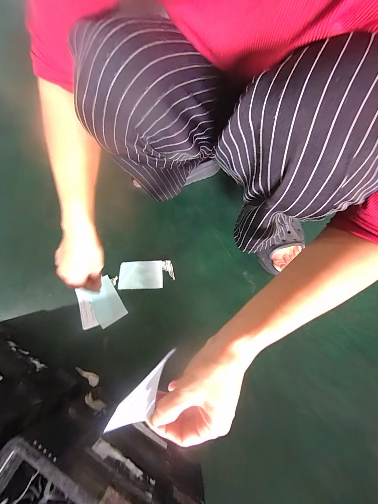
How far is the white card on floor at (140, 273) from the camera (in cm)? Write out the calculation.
Edges: (119, 276), (162, 274)
Actual span ≈ 10.2 cm
Span in pixels = √((162 - 119)² + (276 - 274)²) = 43 px
Focal length ≈ 220 px
Depth = focal length · actual span / span in pixels = 220 · 10.2 / 43 = 52.2 cm
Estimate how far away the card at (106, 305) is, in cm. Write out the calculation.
Edges: (102, 276), (123, 316)
Actual span ≈ 10.3 cm
Span in pixels = √((123 - 102)² + (316 - 276)²) = 45 px
Depth = focal length · actual span / span in pixels = 220 · 10.3 / 45 = 50.4 cm
